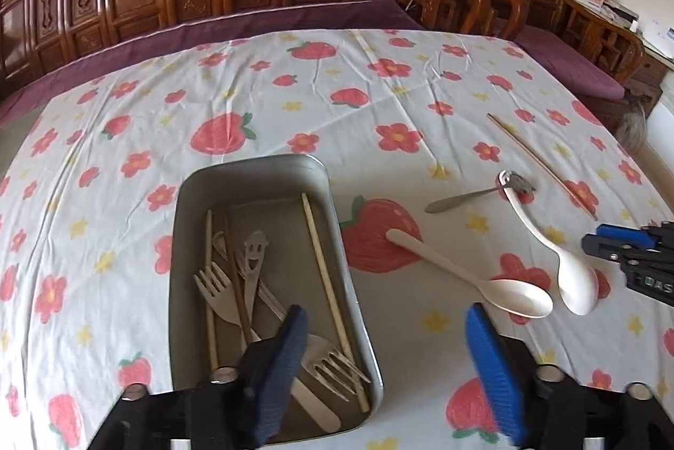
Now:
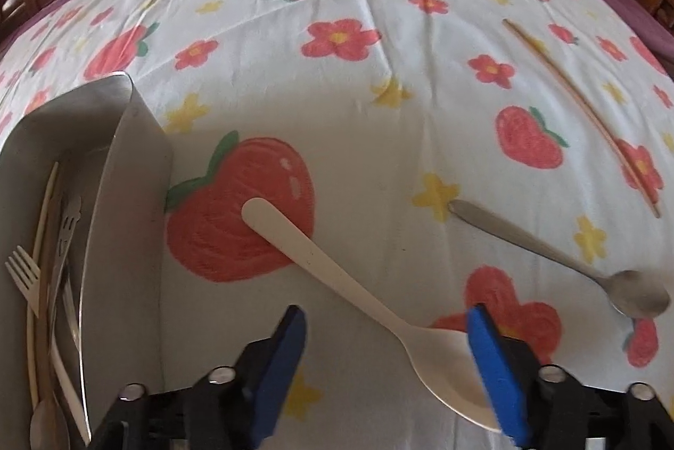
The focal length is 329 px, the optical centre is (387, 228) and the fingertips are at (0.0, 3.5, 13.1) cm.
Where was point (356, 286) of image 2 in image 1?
[455, 266]
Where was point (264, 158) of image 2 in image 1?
[384, 210]
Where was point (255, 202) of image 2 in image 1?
[393, 231]
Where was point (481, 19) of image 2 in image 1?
[473, 116]
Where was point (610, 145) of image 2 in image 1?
[561, 185]
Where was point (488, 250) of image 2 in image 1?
[507, 245]
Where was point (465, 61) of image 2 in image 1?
[471, 147]
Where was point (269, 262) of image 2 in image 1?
[407, 260]
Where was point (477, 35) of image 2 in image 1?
[474, 128]
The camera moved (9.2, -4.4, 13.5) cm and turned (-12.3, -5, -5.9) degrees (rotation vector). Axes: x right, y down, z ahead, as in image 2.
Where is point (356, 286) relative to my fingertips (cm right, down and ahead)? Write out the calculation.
Match in image 1: (455, 266)
Lens distortion: small
Without the rotation = (455, 266) rotated by (12.3, 5, 5.9) degrees = (485, 204)
Shift in x = 485 - 356 = 129 px
Pixels from centre = 485 - 387 = 98 px
Depth = (focal length * move right - pixels from centre * move ahead) / shift = (329 * 9.2 - 98 * 13.5) / 129 = (3026.8 - 1323) / 129 = 1703.8 / 129 = 13.2 cm
Right of the camera = (x - centre x) * depth / focal length = (356 - 387) * 13.2 / 329 = -1.2 cm
Down from the camera = (y - centre y) * depth / focal length = (286 - 228) * 13.2 / 329 = 2.3 cm
Offset = (right, down, depth) - fingertips = (-1.2, 2.3, 13.2) - (0.0, 3.5, 13.1) = (-1.2, -1.2, 0.1) cm
Between the fingers? maybe
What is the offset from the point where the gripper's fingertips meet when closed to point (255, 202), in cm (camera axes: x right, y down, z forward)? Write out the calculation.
Match in image 1: (393, 231)
Lens distortion: small
Without the rotation = (393, 231) rotated by (12.3, 5, 5.9) degrees = (426, 161)
Shift in x = 426 - 255 = 171 px
Pixels from centre = 426 - 387 = 39 px
Depth = (focal length * move right - pixels from centre * move ahead) / shift = (329 * 9.2 - 39 * 13.5) / 171 = (3026.8 - 526.5) / 171 = 2500.3 / 171 = 14.6 cm
Right of the camera ~ -6.2 cm
Down from the camera ~ -1.2 cm
Offset = (right, down, depth) - fingertips = (-6.2, -1.2, 14.6) - (0.0, 3.5, 13.1) = (-6.2, -4.7, 1.5) cm
Between the fingers? no
